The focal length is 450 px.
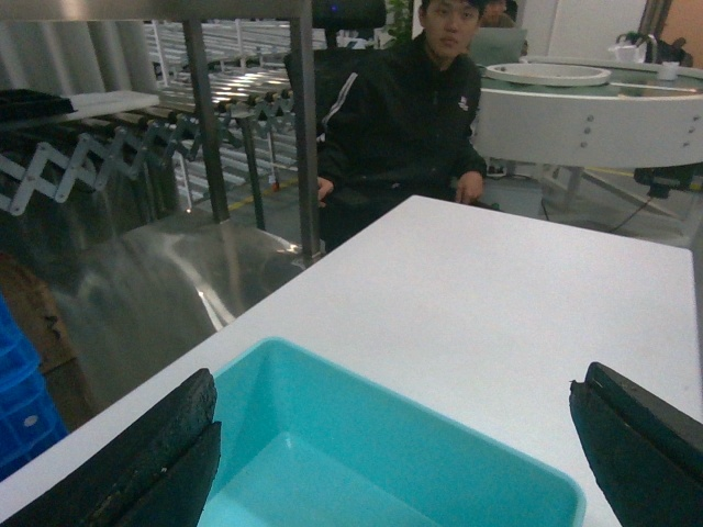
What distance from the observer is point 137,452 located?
72mm

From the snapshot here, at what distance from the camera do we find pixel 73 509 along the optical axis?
2.44 inches

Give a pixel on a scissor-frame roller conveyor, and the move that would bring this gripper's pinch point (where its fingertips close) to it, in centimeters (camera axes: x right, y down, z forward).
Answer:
(89, 166), offset (-80.8, -34.6, 119.6)

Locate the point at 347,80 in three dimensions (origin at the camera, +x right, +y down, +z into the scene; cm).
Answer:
(-4.4, -60.2, 136.2)

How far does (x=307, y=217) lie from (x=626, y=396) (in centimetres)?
112.0

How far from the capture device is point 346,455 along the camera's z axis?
1.149 feet

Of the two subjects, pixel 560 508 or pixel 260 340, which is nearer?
pixel 560 508

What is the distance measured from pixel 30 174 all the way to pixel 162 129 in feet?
1.380

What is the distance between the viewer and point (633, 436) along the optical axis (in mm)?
84

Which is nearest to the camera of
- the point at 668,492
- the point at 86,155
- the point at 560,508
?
the point at 668,492

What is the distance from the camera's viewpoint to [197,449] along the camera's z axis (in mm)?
90

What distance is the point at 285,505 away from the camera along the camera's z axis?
33.4 centimetres

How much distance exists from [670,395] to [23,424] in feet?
2.044

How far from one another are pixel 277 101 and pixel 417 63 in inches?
27.90

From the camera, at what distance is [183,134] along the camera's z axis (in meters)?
1.525

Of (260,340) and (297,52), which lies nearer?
(260,340)

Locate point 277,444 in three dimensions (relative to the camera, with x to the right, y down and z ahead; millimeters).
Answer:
(-72, 144, 379)

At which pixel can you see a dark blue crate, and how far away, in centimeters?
(21, 394), 40.2 centimeters

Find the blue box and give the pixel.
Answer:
[385,450]

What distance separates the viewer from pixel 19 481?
1.180 ft
